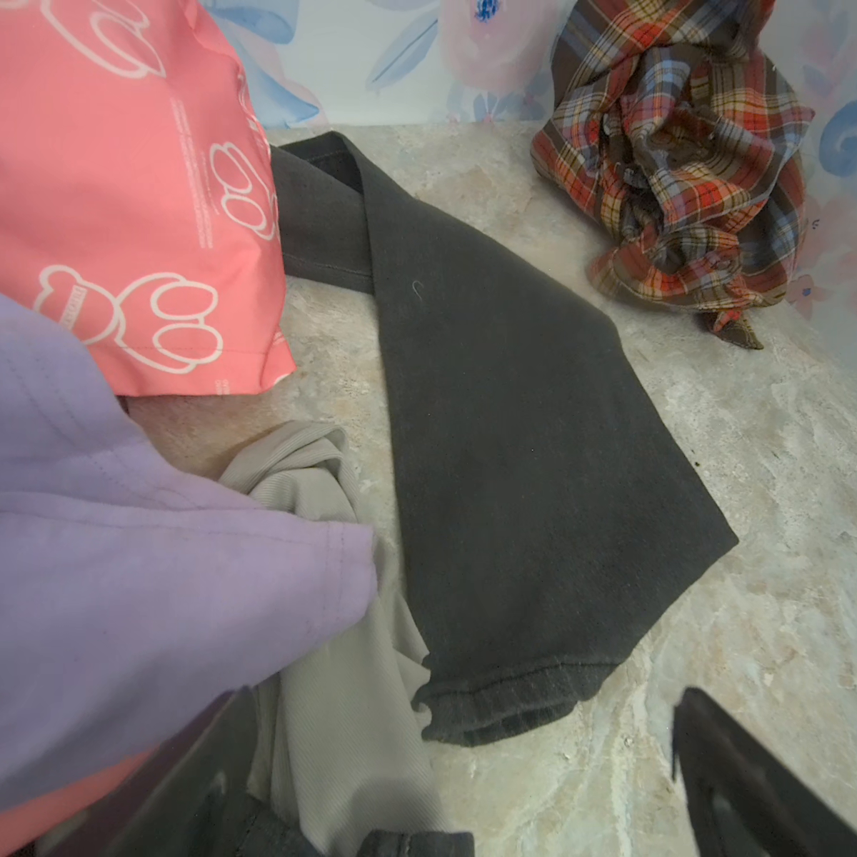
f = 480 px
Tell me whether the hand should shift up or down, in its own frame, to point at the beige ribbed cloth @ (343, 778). Down
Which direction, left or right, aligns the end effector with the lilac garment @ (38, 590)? Left
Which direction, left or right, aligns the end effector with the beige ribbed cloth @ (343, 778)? Left
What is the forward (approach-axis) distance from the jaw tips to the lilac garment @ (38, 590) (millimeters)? About 44 mm
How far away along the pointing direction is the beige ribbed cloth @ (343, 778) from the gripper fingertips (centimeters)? About 4.5 cm
